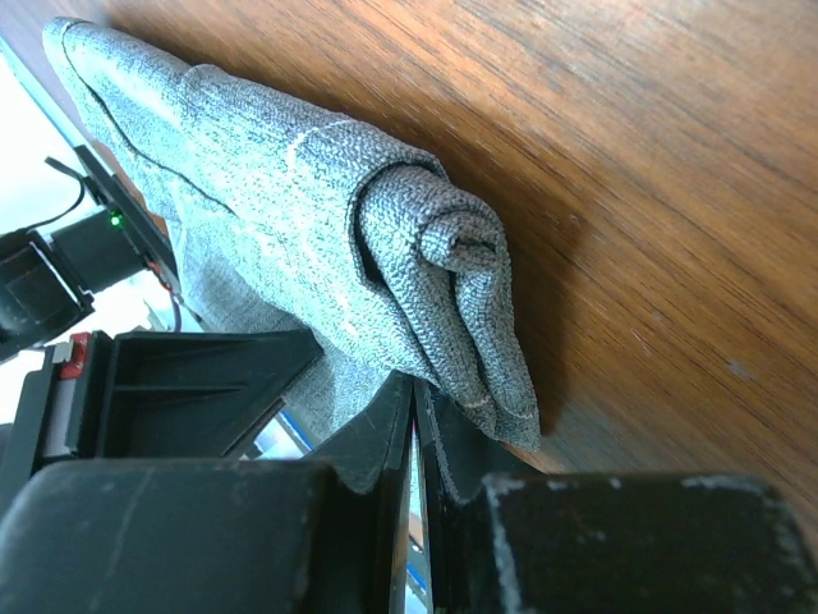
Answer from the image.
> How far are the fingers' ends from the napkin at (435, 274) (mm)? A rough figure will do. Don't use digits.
Sixty-three millimetres
